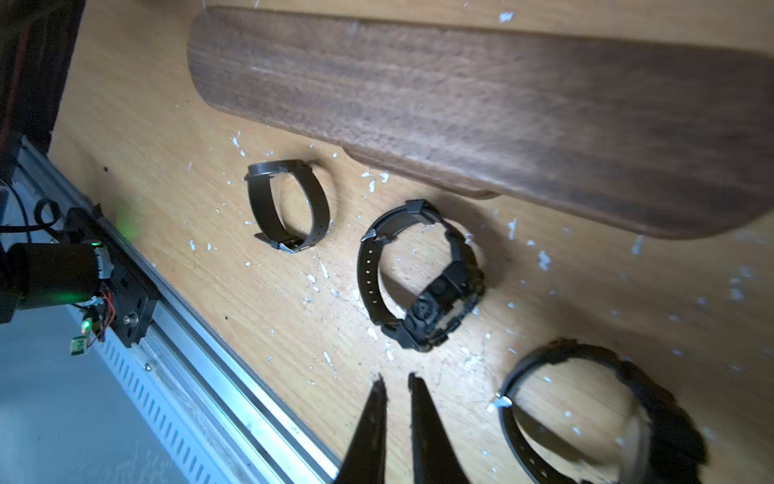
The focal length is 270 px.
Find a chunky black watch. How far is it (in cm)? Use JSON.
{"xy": [420, 331], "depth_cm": 13.6}
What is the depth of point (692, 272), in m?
0.135
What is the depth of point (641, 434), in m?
0.114
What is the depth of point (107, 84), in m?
0.351
